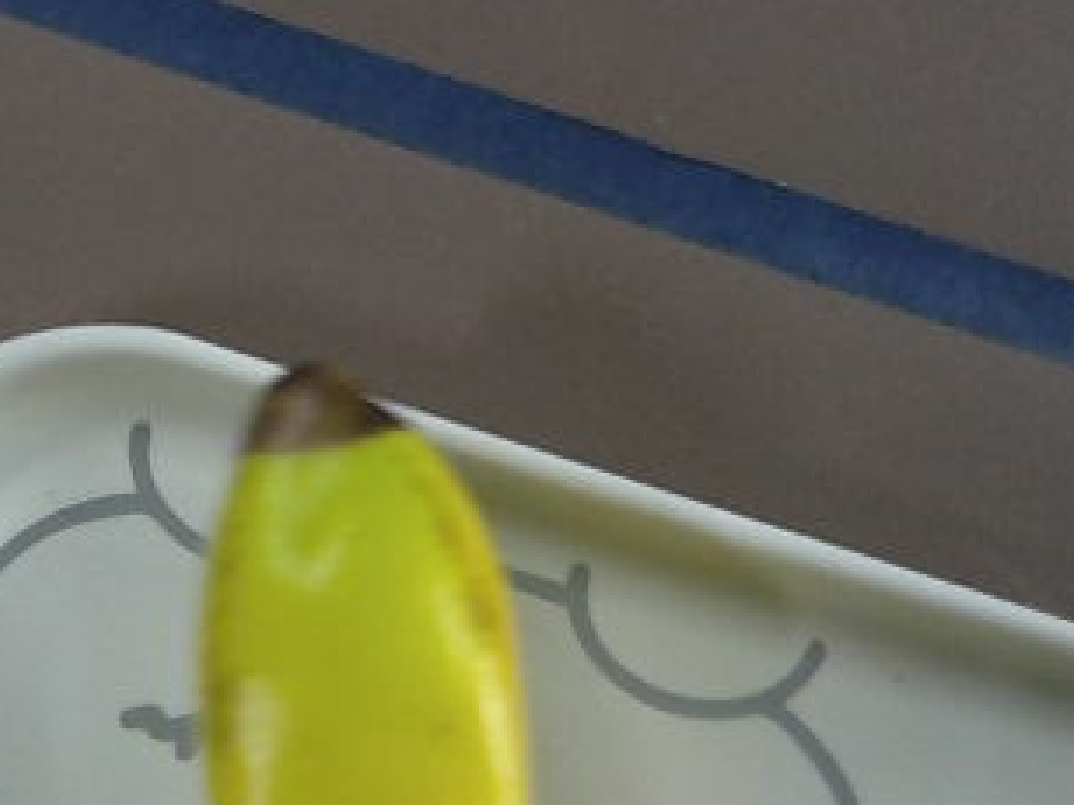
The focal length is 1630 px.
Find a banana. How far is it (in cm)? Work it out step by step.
Position in the image: (362, 687)
Edges: (212, 778), (526, 754)
Size in pixels = √((526 - 212)² + (778 - 754)²) = 315 px
Actual size ≈ 3.1 cm
Distance = focal length × actual size / size in pixels = 1630 × 3.1 / 315 = 16.0 cm
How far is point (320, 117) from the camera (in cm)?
19.8
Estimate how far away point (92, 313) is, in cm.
19.7
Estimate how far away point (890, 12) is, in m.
0.198
